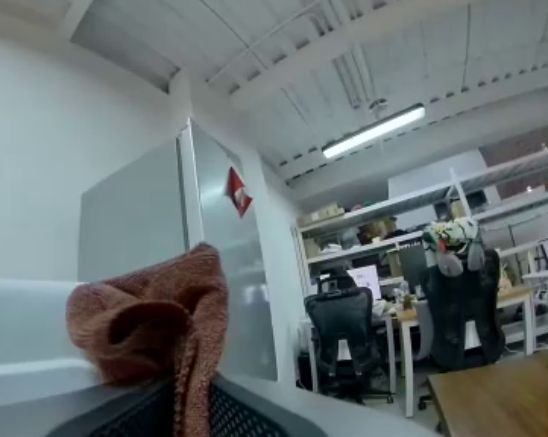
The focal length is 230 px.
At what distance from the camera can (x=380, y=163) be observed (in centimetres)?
347.1

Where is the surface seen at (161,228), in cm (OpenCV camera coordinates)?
(-28.6, 1.9, 54.3)

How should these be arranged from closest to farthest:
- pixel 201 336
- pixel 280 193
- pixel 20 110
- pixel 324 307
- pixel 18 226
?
pixel 201 336 < pixel 18 226 < pixel 20 110 < pixel 324 307 < pixel 280 193

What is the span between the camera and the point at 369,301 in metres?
1.667

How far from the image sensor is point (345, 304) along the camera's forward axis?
1.712 meters

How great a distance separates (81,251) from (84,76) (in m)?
1.206

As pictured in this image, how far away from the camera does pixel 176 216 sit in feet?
1.770

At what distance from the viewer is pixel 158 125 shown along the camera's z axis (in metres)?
1.492

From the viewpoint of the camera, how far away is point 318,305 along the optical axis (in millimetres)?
1790

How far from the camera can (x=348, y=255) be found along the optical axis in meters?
3.027

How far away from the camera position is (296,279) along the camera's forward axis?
274.0 cm

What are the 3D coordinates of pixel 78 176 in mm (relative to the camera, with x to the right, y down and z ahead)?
(-893, -242, 827)

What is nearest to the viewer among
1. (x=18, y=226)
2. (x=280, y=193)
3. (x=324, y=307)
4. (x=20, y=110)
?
(x=18, y=226)

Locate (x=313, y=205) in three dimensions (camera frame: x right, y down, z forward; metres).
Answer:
(0.669, -0.221, 4.074)

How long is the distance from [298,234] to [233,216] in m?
2.454

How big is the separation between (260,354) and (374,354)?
1.381 m

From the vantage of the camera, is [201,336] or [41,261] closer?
[201,336]

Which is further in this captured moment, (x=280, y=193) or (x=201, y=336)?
(x=280, y=193)

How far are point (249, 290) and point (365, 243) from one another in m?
2.654

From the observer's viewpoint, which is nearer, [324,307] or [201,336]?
[201,336]

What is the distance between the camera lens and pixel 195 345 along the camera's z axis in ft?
0.266

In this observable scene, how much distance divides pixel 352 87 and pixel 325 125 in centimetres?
62.4

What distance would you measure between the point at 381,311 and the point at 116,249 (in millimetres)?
2174
